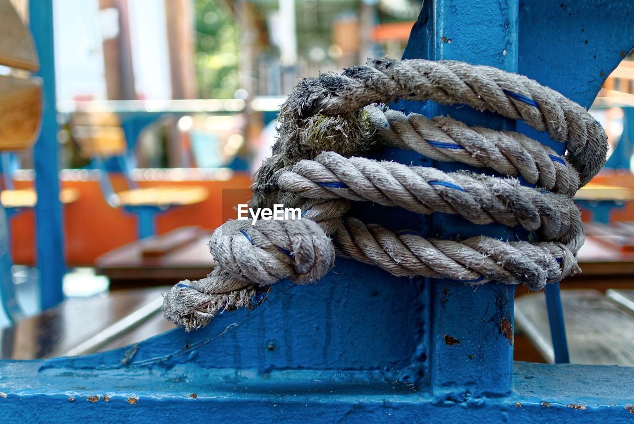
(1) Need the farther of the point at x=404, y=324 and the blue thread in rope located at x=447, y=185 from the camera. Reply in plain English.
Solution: The more distant is the point at x=404, y=324.
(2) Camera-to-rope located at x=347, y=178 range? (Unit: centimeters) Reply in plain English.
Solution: I'd estimate 39.6cm.
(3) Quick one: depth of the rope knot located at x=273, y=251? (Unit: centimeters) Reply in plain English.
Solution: I'd estimate 38.9cm.
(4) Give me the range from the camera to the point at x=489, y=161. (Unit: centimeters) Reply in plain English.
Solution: Maybe 40.4cm.
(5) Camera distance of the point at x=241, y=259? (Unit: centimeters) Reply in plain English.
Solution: I'd say 38.8cm.
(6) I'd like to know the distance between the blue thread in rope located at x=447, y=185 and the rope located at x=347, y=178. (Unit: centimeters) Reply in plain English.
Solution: Looks like 5.6cm.
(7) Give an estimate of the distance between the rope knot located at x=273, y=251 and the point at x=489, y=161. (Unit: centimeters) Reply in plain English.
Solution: roughly 13.6cm
